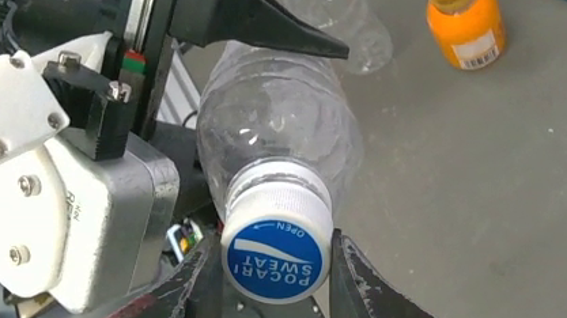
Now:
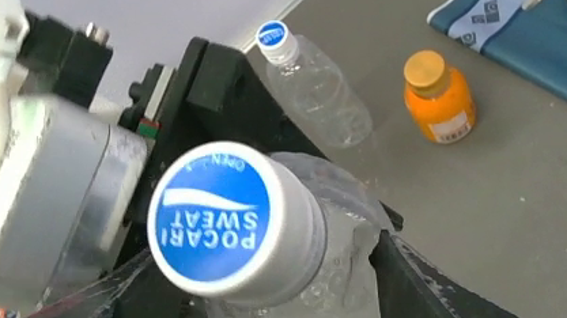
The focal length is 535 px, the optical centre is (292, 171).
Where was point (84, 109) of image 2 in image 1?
moved
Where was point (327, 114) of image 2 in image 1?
[342, 32]
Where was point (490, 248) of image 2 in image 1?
[511, 181]
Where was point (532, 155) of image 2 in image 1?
[565, 83]
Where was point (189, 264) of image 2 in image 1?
moved
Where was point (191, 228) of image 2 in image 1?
moved
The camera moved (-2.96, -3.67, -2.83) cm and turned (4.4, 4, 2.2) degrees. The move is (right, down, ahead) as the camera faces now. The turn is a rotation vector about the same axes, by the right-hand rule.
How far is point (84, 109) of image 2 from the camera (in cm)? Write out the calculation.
Match in image 1: it moved, so can't triangulate
Estimated depth ≈ 10.8 cm
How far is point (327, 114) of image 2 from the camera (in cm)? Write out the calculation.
Match in image 1: (342, 32)
Lens distortion: small
With the camera's turn undone = (342, 32) rotated by (-4.4, -4, -2.2) degrees = (300, 74)
Parallax in y = 74 − 114 = -40 px
Pixels from centre = 74 − 171 = -97 px
Depth = (focal length × move down − pixels from centre × move ahead) ÷ parallax = (535 × (-3.67) − (-97) × (-2.83)) ÷ (-40) = (-1963.45 − 274.51) ÷ (-40) = -2237.96 ÷ (-40) = 55.9 cm
